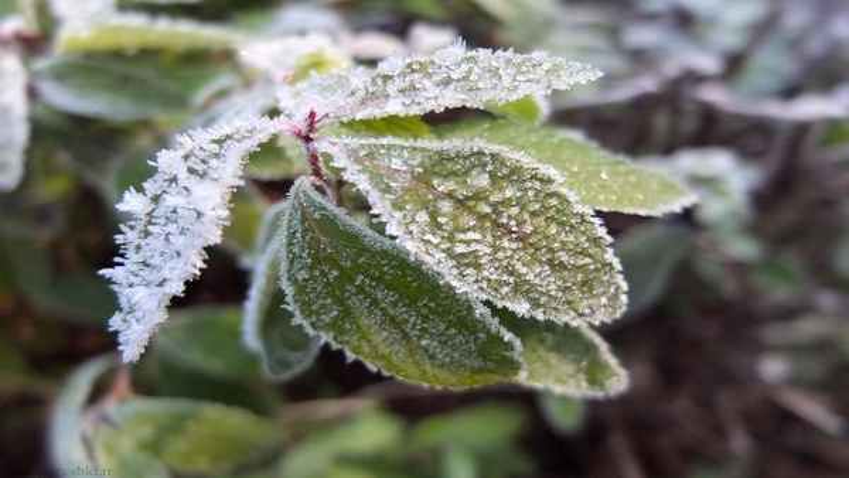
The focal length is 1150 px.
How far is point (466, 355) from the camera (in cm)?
11.5
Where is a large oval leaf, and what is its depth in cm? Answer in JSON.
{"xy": [490, 224], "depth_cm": 11.2}
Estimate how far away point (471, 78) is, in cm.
11.2
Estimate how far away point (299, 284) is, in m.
0.12
